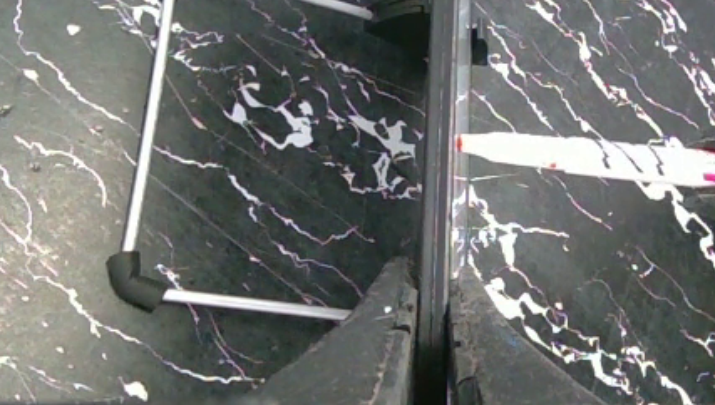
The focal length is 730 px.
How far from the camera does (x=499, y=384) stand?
0.265 feet

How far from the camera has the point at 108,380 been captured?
0.276 meters

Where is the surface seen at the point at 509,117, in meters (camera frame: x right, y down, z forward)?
(0.089, -0.049, 0.414)

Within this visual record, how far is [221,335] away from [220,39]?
0.133 metres

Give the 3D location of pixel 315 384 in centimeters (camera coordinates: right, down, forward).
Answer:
(-0.4, 2.0, 8.3)

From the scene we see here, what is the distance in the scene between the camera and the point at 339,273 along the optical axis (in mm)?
333

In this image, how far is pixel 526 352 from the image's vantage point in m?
0.090

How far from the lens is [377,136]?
365 mm

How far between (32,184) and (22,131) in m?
0.021

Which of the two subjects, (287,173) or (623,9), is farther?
(623,9)

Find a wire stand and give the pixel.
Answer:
[148, 141]

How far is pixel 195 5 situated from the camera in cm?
33.5

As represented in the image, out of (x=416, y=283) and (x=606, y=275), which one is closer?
(x=416, y=283)

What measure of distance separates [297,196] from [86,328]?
0.103 meters

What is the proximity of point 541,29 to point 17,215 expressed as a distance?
31.8cm

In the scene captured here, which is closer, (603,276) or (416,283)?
(416,283)

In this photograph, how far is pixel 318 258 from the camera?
330mm

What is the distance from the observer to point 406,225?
35.8cm
